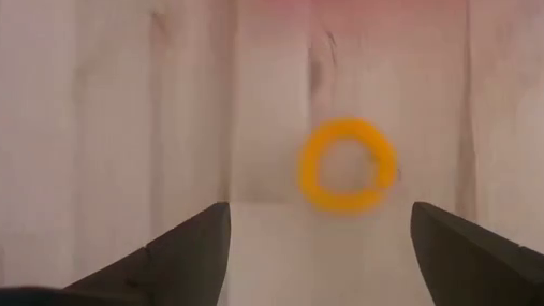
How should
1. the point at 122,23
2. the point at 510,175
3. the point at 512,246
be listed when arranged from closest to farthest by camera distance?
the point at 512,246 → the point at 510,175 → the point at 122,23

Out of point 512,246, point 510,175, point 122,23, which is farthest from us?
point 122,23

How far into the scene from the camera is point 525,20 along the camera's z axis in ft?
0.630

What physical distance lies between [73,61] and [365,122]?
0.175 metres

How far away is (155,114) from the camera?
0.207m

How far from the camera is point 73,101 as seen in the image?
0.212 metres

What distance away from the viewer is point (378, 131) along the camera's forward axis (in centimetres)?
19.5

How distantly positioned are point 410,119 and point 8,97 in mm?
239

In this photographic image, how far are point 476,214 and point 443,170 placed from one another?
0.031m

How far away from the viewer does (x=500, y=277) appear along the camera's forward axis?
65 millimetres

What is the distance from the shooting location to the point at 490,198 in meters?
0.190

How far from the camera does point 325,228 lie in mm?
197

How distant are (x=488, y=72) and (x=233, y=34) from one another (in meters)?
0.149

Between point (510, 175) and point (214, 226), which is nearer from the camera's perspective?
point (214, 226)

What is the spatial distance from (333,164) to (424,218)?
0.339 feet

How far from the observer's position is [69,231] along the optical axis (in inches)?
8.24

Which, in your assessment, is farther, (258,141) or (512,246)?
(258,141)

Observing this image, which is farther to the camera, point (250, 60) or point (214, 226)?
point (250, 60)

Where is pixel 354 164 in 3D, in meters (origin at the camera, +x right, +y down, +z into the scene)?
(0.047, 0.007, 0.196)

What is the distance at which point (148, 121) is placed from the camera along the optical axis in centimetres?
20.7

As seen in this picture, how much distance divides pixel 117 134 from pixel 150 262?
160 millimetres

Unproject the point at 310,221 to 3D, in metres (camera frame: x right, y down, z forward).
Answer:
(0.022, 0.039, 0.198)

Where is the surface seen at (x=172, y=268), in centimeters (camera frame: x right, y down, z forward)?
(-1.9, 2.2, 6.6)
